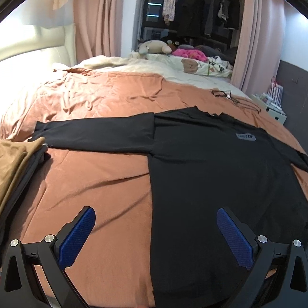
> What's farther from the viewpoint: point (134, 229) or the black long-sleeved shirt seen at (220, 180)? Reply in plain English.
Between point (134, 229) and the black long-sleeved shirt seen at (220, 180), the object deeper in the scene is the black long-sleeved shirt seen at (220, 180).
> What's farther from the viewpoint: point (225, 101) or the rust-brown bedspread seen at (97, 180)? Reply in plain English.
Between point (225, 101) and the rust-brown bedspread seen at (97, 180), the object deeper in the scene is point (225, 101).
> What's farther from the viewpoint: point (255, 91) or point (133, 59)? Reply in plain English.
Between point (255, 91) and point (133, 59), the object deeper in the scene is point (255, 91).
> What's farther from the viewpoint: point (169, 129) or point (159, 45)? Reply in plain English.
Between point (169, 129) and point (159, 45), the object deeper in the scene is point (159, 45).
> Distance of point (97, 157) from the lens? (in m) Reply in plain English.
The distance from the camera to point (97, 157) is 0.352 metres.
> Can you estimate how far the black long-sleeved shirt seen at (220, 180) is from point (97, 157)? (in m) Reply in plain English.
As the crow flies, point (97, 157) to the black long-sleeved shirt seen at (220, 180) is 0.309 metres.
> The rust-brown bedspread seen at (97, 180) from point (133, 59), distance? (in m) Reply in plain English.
A straight line from the rust-brown bedspread seen at (97, 180) to point (133, 59) would be 1.209 metres long.
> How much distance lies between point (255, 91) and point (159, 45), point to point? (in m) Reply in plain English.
distance from point (255, 91) to point (159, 45) is roughly 1.274 metres
